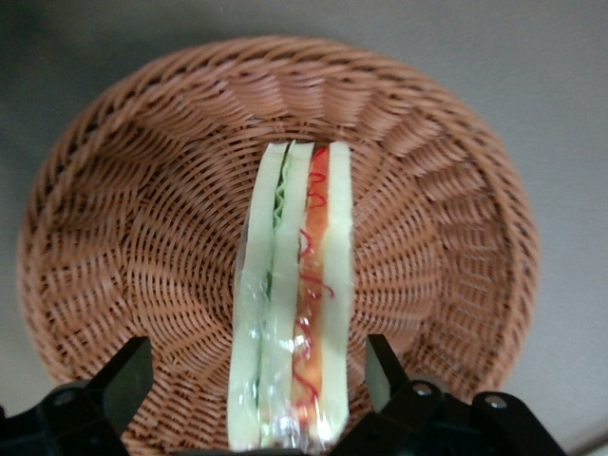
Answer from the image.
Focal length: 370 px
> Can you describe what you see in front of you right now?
I'm looking down at a round, reddish-brown woven basket on a plain grey surface. Inside it lies a long sandwich in clear plastic wrap, with white bread and green and orange-red layers. My two black gripper fingers show at the bottom of the view.
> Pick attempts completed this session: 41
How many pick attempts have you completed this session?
I have completed 41 pick attempts this session.
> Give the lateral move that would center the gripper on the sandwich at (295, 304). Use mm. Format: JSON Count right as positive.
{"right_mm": 7}
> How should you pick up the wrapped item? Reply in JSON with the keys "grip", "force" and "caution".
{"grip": "close the fingers across its narrow width, near the middle", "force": "light", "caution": "it looks soft, so avoid squashing it or tearing the clear wrap"}
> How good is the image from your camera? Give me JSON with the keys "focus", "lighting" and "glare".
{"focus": "slightly soft", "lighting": "dimmer toward the top-left corner, adequate in the middle", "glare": "small shiny highlights on the clear plastic"}
